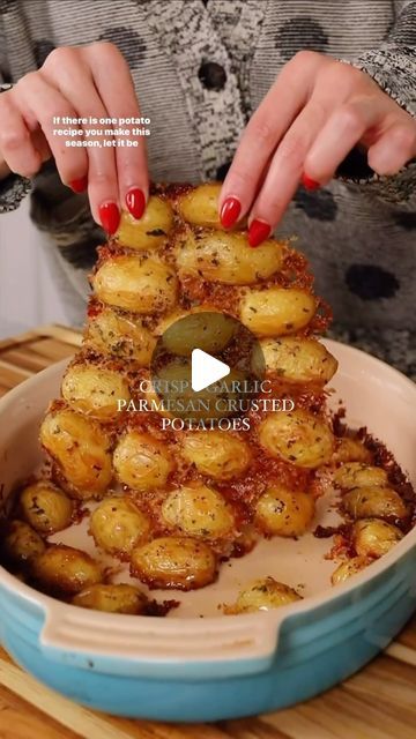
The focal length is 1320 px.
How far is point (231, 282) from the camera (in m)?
0.628
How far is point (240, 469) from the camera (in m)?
0.636
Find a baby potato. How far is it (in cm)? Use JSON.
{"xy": [228, 258], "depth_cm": 62.1}
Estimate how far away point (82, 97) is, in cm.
61.9
